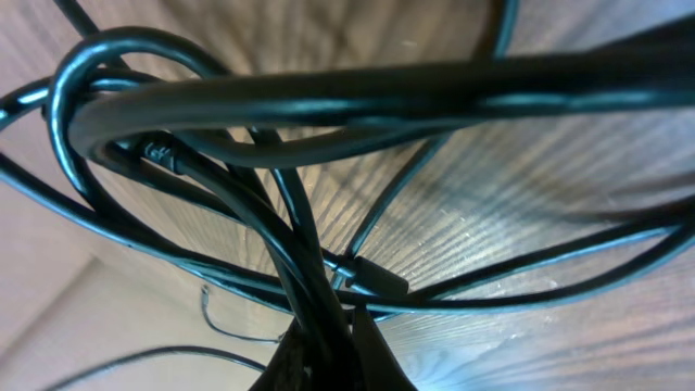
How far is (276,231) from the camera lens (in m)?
0.079

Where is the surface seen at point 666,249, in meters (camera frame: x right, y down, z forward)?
(0.087, 0.015, 0.094)

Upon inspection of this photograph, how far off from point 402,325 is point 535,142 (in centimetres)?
18.9

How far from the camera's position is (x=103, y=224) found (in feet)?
0.321

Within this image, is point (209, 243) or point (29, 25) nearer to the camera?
point (29, 25)

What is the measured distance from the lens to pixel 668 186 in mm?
82

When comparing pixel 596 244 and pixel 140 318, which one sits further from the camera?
pixel 140 318

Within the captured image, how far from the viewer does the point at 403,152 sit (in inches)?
4.28

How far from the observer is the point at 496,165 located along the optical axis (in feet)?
0.323

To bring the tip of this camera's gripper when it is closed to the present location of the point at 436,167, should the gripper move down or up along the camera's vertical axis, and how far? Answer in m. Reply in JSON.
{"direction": "up", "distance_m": 0.043}

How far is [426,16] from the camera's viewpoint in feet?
0.244

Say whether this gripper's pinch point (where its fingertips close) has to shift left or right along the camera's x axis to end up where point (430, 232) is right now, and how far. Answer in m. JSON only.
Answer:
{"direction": "right", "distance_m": 0.034}

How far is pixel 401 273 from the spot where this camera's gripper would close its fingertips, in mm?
89

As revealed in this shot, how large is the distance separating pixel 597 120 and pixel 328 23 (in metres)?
0.065

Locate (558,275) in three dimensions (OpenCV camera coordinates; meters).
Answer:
(0.077, 0.029, 0.126)

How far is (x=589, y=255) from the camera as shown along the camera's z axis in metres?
0.111

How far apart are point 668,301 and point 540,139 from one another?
0.080m

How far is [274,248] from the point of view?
8.0 cm

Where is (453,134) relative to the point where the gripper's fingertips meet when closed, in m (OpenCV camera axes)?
(0.030, -0.051, 0.001)

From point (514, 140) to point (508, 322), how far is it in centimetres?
11.9

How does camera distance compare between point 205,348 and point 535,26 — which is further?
point 205,348

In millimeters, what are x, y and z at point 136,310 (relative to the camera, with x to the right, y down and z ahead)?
(-469, 262, 787)

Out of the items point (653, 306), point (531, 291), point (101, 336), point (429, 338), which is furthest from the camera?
point (101, 336)

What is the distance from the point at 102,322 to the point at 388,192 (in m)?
0.879

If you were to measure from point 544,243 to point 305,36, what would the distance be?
9.9 centimetres

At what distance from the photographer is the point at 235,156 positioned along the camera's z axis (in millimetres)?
75

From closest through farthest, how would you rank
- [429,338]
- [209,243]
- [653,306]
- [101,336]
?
[653,306]
[429,338]
[209,243]
[101,336]
